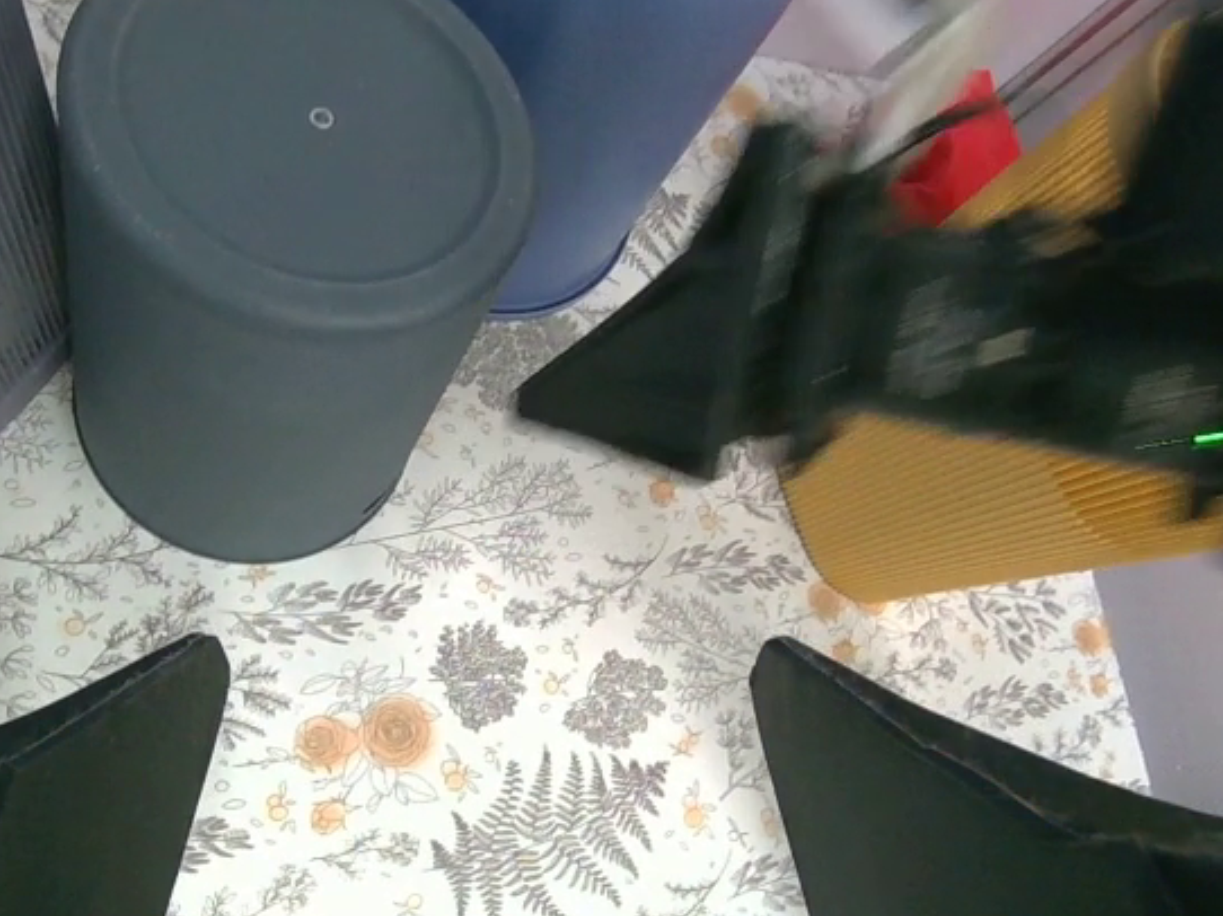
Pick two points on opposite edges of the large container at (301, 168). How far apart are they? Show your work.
Physical span ≈ 15.4 cm
Edge pixels: (71, 277), (499, 277)
Span in the image = 499 − 71 = 428 px
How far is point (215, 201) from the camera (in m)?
0.265
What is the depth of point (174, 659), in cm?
13.2
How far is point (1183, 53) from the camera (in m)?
0.181
